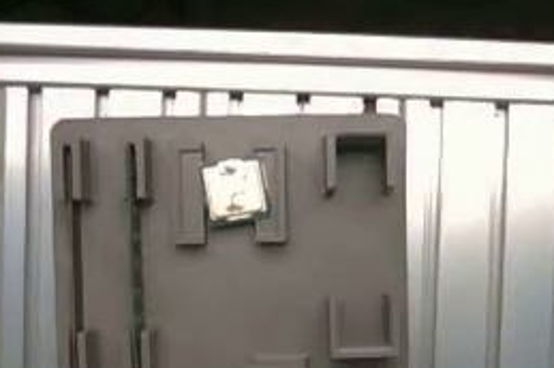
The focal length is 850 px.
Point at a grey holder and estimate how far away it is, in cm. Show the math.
Pixel: (234, 247)
Edges: (56, 302), (404, 298)
Size in the image = √((404 - 56)² + (302 - 298)²) = 348 px
True size ≈ 20.4 cm
Depth = focal length × true size / size in the image = 850 × 20.4 / 348 = 49.8 cm
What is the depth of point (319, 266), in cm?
50.0
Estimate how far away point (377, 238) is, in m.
0.502
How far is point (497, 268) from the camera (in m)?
0.512
